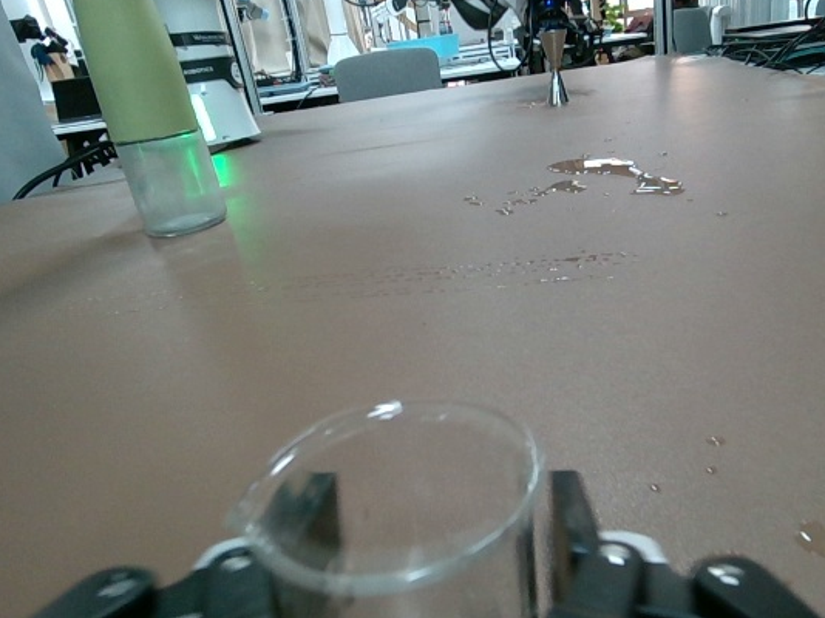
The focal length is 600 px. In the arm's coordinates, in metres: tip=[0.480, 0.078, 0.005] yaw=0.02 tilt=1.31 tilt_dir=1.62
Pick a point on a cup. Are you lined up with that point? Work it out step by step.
Cup: pixel (388, 521)
Spot straight below the gripper: (450, 536)
Offset right in the image ≈ -0.019 m
Offset up in the image ≈ 0.006 m
Image right, in the arm's axes = (cos(yaw), sin(yaw)) = (cos(0.02), sin(0.02)) = (1.000, 0.020)
Image up, in the arm's axes = (-sin(yaw), cos(yaw)) = (-0.020, 1.000)
Move = offset right * image right + offset up * image up = -0.019 * (1.000, 0.020) + 0.006 * (-0.020, 1.000) = (-0.019, 0.006) m
New position = tip + move = (0.480, 0.078) + (-0.019, 0.006) = (0.461, 0.084) m
Distance to move = sqrt((-0.019)^2 + 0.006^2) = 0.01992 m
Lined up (within 0.02 m)? 0.01992 < 0.02, so yes
